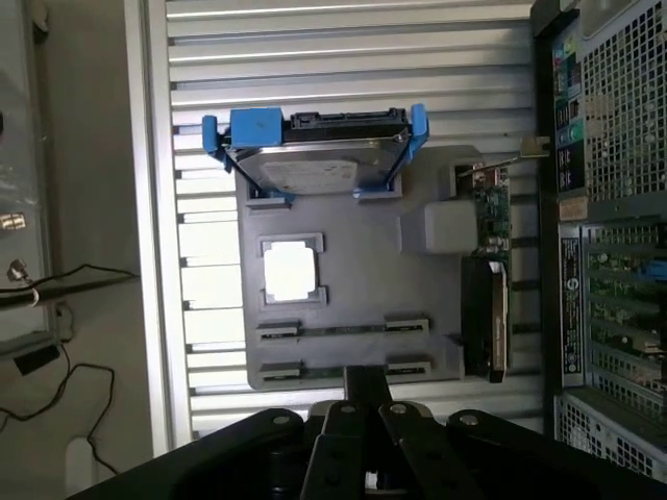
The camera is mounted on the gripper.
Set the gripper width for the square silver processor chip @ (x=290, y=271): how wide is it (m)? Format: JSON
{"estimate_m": 0.043}

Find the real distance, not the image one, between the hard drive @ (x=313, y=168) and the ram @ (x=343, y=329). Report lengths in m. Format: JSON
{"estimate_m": 0.159}

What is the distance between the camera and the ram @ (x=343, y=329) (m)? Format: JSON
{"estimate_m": 0.362}

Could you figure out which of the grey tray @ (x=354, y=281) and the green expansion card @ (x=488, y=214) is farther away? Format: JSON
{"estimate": "grey tray"}

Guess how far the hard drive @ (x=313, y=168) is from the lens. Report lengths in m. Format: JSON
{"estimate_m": 0.260}

